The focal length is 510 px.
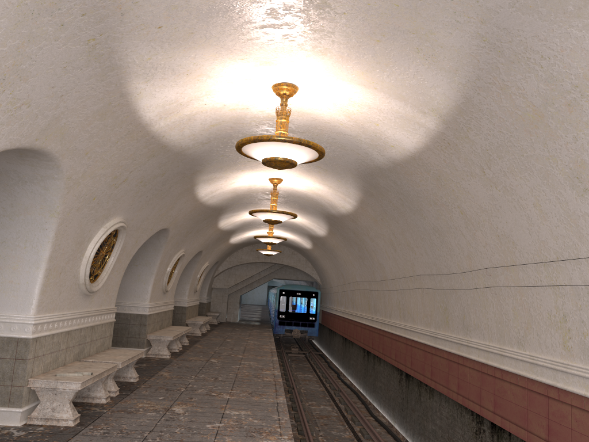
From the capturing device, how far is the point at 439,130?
214 inches

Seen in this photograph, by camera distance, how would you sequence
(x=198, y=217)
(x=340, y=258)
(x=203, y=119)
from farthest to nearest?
(x=340, y=258), (x=198, y=217), (x=203, y=119)

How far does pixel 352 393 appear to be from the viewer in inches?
576

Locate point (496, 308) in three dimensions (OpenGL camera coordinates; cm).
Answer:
(249, -108, -631)

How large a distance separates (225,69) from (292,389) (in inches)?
422

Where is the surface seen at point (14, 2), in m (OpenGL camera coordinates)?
(-1.72, 1.35, -3.14)

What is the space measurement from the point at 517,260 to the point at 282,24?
352 centimetres

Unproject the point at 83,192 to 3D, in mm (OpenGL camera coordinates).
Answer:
(-2500, 338, -6050)

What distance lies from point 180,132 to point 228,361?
6.99 metres

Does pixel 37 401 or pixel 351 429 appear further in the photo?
pixel 351 429

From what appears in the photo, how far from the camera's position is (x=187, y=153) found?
7506mm

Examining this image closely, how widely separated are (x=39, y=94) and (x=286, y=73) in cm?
246

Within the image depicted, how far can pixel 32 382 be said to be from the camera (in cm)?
591

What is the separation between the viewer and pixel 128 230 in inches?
333

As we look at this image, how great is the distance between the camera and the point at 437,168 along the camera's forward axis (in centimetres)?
619

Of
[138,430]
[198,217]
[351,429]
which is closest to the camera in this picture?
[138,430]

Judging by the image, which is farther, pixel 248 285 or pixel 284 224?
pixel 248 285

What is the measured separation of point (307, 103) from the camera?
20.5 ft

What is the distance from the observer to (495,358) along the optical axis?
20.7 ft

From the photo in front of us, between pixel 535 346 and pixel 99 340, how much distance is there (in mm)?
6554

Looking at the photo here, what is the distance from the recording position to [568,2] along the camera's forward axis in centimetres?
306

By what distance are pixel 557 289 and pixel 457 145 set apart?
5.70ft

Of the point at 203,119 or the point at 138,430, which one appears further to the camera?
the point at 203,119
